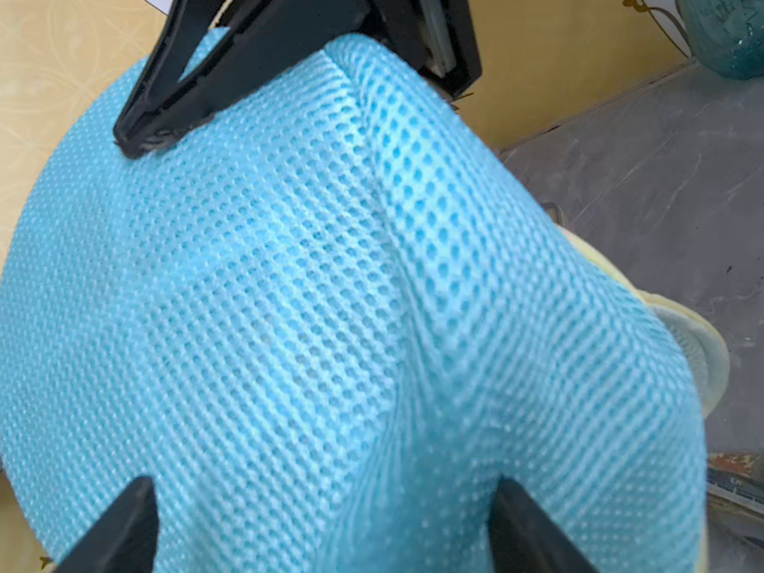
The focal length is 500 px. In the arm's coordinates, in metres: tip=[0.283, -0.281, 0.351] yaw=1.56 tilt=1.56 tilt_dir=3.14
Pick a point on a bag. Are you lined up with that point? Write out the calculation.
Bag: at (330, 330)
Where the gripper would land if lowered vertically: (324, 511)
Error right in the picture ≈ 0.019 m
Error up in the picture ≈ 0.019 m
Picture right, in the arm's axes = (cos(yaw), sin(yaw)) = (cos(1.56), sin(1.56)) = (0.011, 1.000)
Picture up, in the arm's axes = (-sin(yaw), cos(yaw)) = (-1.000, 0.011)
Move = error right × picture right + error up × picture up = 0.019 × (0.011, 1.000) + 0.019 × (-1.000, 0.011) = (-0.019, 0.019) m
Target = tip + move = (0.283, -0.281) + (-0.019, 0.019) = (0.264, -0.262) m
Distance to move = √((-0.019)² + 0.019²) = 0.027 m
Lined up (within 0.02 m)? 0.027 ≥ 0.02, so no
